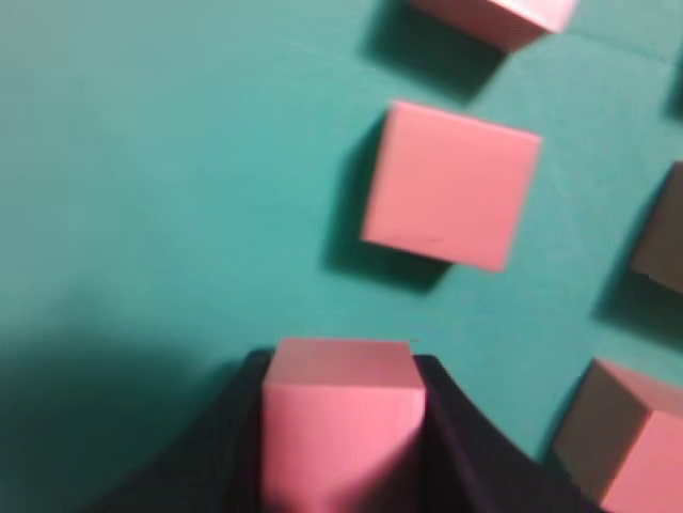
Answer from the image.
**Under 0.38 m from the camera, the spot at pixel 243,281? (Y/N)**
Y

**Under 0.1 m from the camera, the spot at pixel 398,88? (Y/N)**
N

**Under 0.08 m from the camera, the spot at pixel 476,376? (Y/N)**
N

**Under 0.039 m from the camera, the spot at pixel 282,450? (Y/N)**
N

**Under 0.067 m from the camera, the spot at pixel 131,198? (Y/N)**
N

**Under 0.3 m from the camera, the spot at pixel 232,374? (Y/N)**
Y

